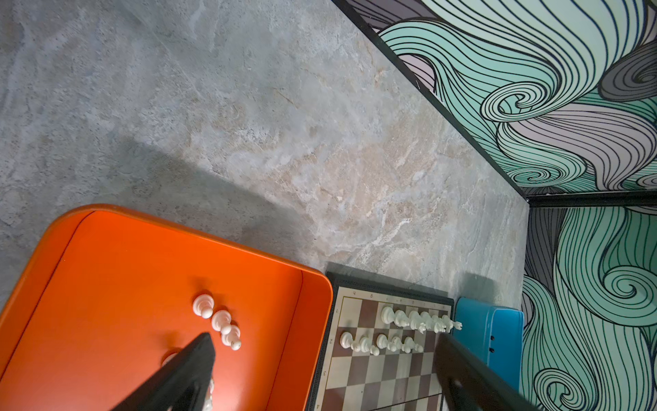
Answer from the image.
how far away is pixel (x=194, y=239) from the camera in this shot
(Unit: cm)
19.3
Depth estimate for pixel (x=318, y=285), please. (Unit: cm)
22.0
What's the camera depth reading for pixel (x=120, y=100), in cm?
17.0
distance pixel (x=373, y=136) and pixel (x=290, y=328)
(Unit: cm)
25.0
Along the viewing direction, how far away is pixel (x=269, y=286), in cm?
23.1
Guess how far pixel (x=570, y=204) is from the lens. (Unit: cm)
69.4
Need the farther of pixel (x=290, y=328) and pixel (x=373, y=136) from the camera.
pixel (x=373, y=136)
